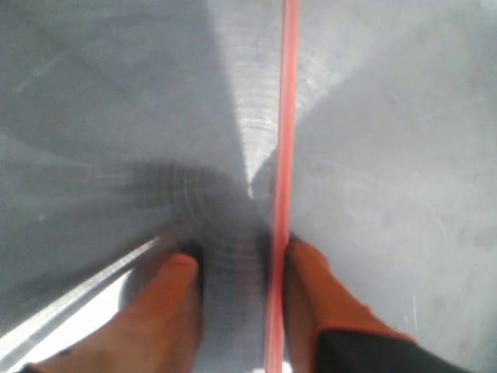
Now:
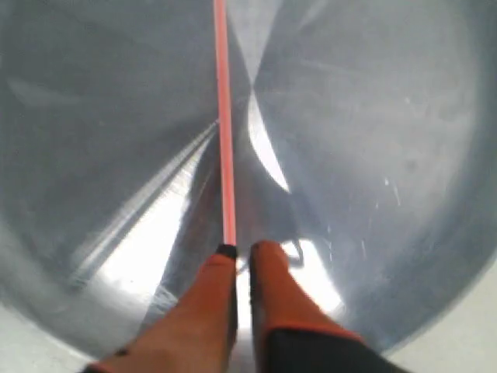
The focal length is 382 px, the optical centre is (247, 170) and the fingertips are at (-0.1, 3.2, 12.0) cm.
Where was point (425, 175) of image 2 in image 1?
[453, 317]
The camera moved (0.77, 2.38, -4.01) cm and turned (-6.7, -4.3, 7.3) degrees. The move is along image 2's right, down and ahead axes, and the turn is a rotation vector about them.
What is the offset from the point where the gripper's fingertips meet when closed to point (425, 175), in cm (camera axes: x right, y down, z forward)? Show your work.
Match in image 1: (453, 317)
Lens distortion: small
Corrected for the turn = (453, 317) rotated by (6.7, 4.3, -7.3) degrees = (498, 244)
Shift in x = 498 - 425 = 73 px
Pixels from centre = 498 - 247 = 251 px
Depth = (focal length * move right - pixels from centre * move ahead) / shift = (382 * 0.77 - 251 * (-4.01)) / 73 = (294.14 - (-1006.51)) / 73 = 1300.65 / 73 = 17.8 cm
Right of the camera = (x - centre x) * depth / focal length = (425 - 247) * 17.8 / 382 = 8.3 cm
Down from the camera = (y - centre y) * depth / focal length = (175 - 170) * 17.8 / 382 = 0.2 cm
From the fingertips = (right, down, depth) - fingertips = (8.3, 0.2, 17.8) - (-0.1, 3.2, 12.0) = (8.4, -3.0, 5.8) cm
Would closing now pinch that exact spot? no
